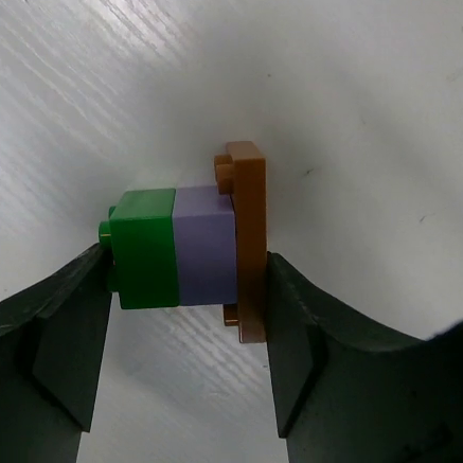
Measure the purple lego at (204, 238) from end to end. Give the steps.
Physical size ≈ 4.1 cm
Opposite edges: (202, 186), (208, 303)
Size in the image = √((208 − 202)² + (303 − 186)²) = 117 px
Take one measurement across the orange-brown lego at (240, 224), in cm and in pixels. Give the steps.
Physical size ≈ 6.7 cm
Opposite edges: (239, 142), (242, 341)
Size in the image = √((242 − 239)² + (341 − 142)²) = 199 px
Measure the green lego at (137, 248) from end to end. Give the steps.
Physical size ≈ 4.1 cm
Opposite edges: (136, 190), (140, 307)
Size in the image = √((140 − 136)² + (307 − 190)²) = 117 px
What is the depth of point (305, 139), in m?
0.15
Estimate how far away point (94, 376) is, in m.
0.12
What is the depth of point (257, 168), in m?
0.12
